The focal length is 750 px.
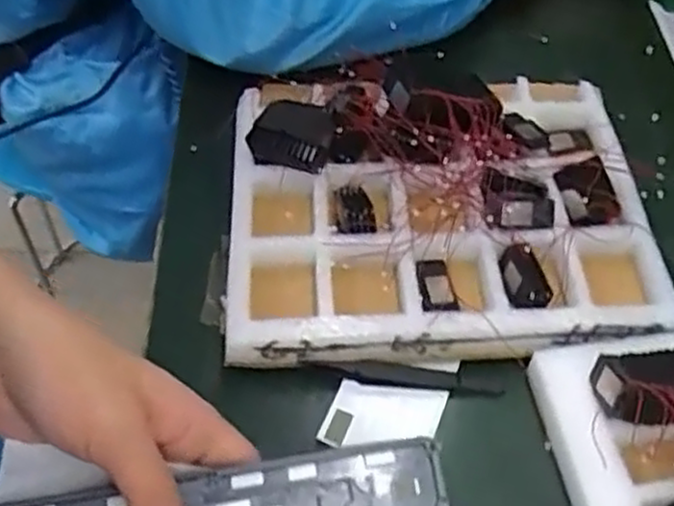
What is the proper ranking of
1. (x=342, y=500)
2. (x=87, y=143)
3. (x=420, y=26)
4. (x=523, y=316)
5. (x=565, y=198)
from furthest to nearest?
(x=87, y=143) > (x=420, y=26) > (x=565, y=198) > (x=523, y=316) > (x=342, y=500)

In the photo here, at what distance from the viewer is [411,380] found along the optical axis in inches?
16.19

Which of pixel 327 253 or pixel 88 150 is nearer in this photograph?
pixel 327 253

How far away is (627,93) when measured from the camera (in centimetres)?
56.0

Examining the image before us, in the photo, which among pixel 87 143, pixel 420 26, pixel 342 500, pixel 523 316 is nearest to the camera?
pixel 342 500

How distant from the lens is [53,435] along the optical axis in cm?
31.3

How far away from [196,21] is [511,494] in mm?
360

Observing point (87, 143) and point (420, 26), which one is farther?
point (87, 143)

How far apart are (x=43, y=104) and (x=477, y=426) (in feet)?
1.632

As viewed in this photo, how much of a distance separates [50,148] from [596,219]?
20.31 inches

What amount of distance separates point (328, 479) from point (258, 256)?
0.141m

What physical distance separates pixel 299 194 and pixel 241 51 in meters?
0.118

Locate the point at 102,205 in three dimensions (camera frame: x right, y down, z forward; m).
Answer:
(-0.238, -0.048, 0.774)

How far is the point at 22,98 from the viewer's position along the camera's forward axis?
697 millimetres

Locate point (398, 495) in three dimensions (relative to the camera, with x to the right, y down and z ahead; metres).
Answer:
(0.029, 0.113, 0.348)

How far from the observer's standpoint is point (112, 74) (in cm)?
65.6

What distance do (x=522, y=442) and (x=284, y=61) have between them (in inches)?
11.89

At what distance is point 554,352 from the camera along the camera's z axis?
1.313ft

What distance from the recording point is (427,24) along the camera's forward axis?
55.7cm

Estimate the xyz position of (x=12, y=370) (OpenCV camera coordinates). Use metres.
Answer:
(-0.135, 0.049, 0.318)

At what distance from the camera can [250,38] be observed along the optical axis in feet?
1.687

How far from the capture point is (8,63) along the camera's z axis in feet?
2.272

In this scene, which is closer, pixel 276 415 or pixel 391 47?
pixel 276 415
